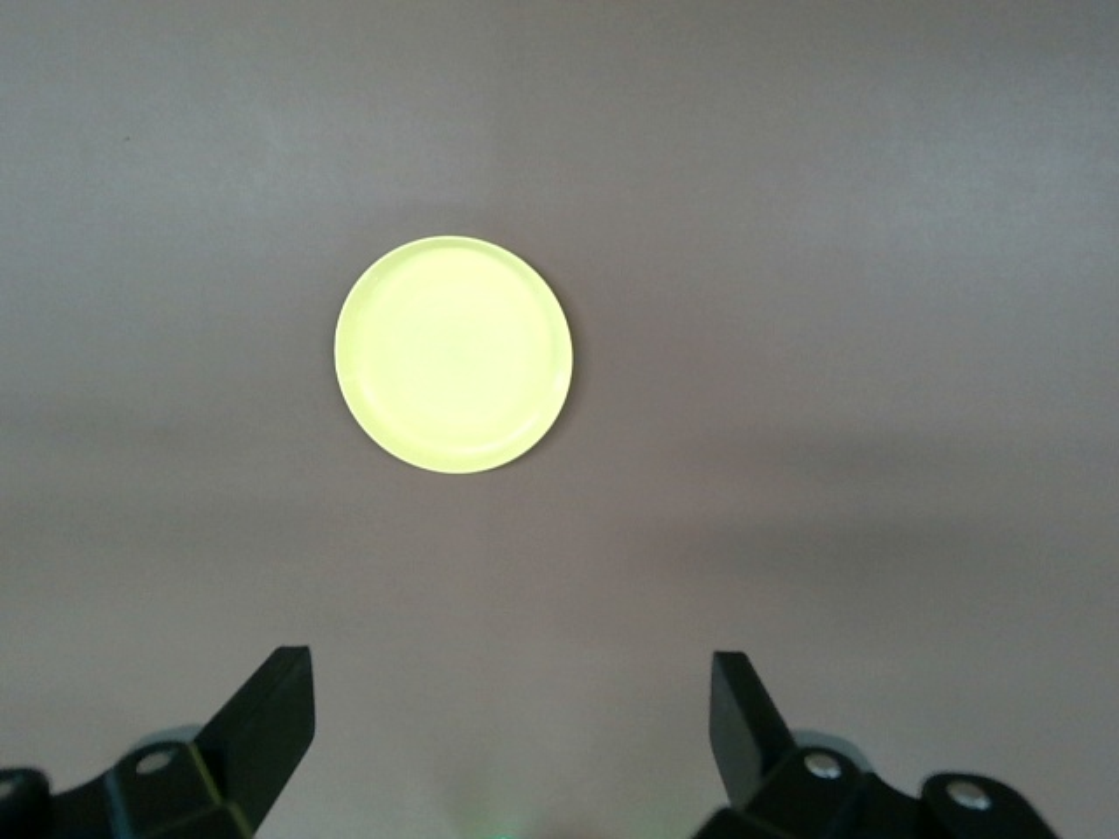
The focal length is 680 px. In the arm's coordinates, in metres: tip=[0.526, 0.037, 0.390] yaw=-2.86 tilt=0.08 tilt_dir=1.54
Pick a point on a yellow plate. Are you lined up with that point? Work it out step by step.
Yellow plate: pixel (451, 339)
Spot straight below the gripper: (556, 406)
Gap right in the picture ≈ -0.083 m
Gap up in the picture ≈ 0.052 m
Picture right, in the arm's axes = (cos(yaw), sin(yaw)) = (cos(-2.86), sin(-2.86)) = (-0.961, -0.278)
Picture up, in the arm's axes = (-sin(yaw), cos(yaw)) = (0.278, -0.961)
Move = gap right · picture right + gap up · picture up = -0.083 · (-0.961, -0.278) + 0.052 · (0.278, -0.961) = (0.094, -0.027) m
Goal = tip + move = (0.526, 0.037) + (0.094, -0.027) = (0.620, 0.010) m
Distance to move = √(0.094² + (-0.027)²) = 0.098 m
Lined up (within 0.02 m)? 0.098 ≥ 0.02, so no
